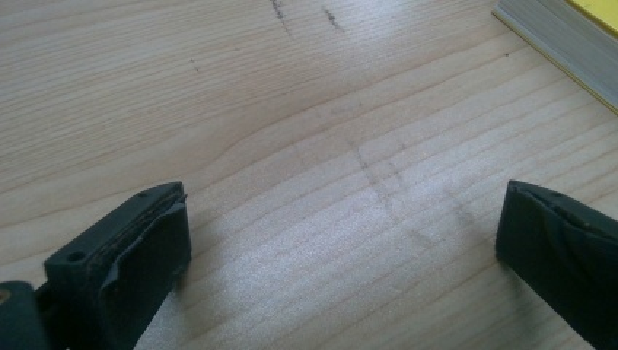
* **closer: point (x=31, y=61) or point (x=120, y=258):** Point (x=120, y=258)
* **larger camera distance point (x=159, y=263) or point (x=213, y=161):** Point (x=213, y=161)
* **point (x=585, y=86) depth (from camera):** 12.4 centimeters
* **point (x=212, y=142) camera distance:** 11.6 centimeters
* **point (x=439, y=60) camera range:** 13.2 centimeters
* **point (x=120, y=258) to point (x=212, y=142) dist:** 6.2 centimeters
* **direct distance point (x=439, y=60)–point (x=585, y=86):** 5.7 centimeters
